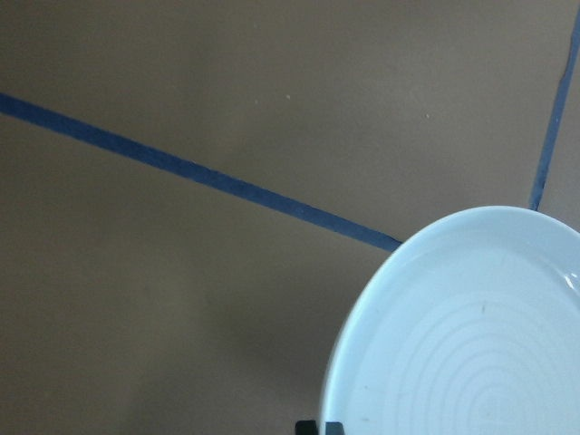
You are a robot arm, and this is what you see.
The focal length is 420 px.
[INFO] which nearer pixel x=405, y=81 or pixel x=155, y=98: pixel x=155, y=98
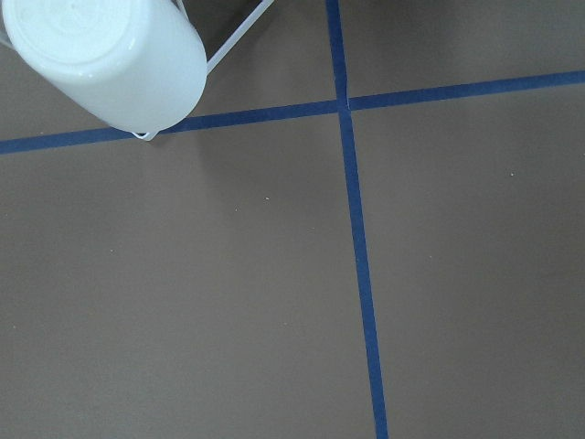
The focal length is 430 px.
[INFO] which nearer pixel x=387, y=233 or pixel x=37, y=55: pixel x=37, y=55
